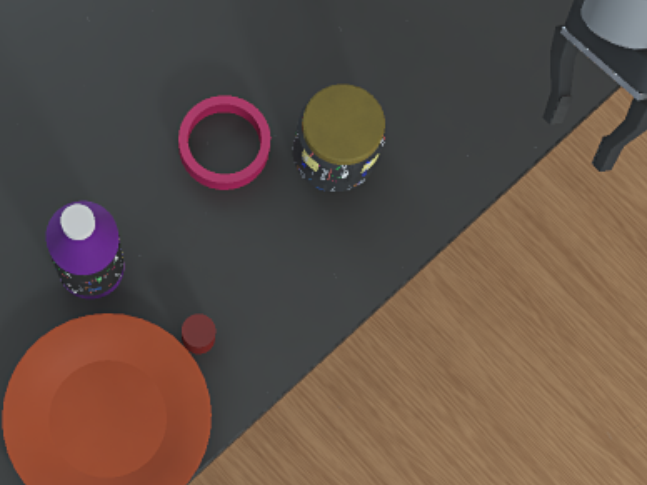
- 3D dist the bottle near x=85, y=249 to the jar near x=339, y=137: 0.28 m
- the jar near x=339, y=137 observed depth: 1.35 m
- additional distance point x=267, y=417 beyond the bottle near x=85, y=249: 0.83 m
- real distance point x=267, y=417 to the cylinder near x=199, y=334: 0.75 m
